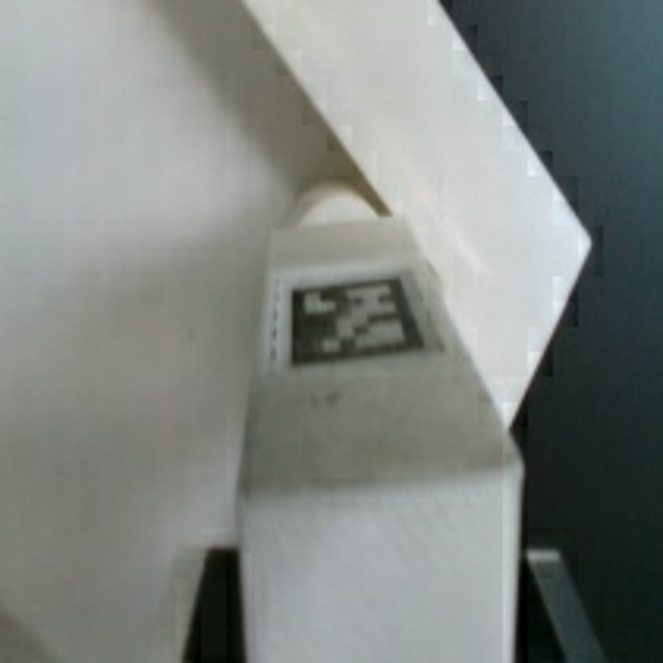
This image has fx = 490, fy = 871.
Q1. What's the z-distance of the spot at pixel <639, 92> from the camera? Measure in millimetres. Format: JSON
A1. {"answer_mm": 147}

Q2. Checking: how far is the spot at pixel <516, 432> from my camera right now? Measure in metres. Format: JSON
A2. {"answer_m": 0.159}

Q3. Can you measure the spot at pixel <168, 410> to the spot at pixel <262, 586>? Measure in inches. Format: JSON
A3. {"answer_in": 3.6}

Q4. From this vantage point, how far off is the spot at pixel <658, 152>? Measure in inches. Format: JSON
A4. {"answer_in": 5.9}

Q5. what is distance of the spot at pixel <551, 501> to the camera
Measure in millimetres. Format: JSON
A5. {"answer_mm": 164}

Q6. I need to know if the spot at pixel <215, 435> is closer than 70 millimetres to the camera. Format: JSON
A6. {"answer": false}

